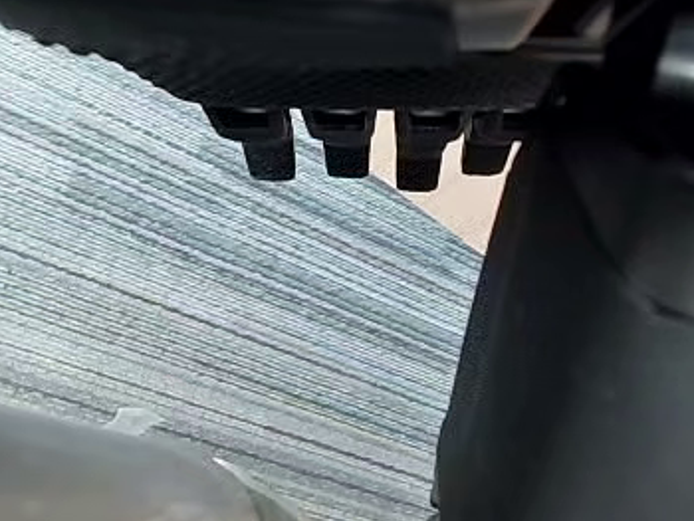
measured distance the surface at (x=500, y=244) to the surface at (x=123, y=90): 52 cm
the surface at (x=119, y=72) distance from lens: 53 cm
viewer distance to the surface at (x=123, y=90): 52 cm
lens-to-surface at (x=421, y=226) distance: 60 cm
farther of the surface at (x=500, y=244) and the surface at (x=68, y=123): the surface at (x=68, y=123)
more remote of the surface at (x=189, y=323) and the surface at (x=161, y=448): the surface at (x=189, y=323)
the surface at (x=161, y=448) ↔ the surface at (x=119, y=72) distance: 47 cm
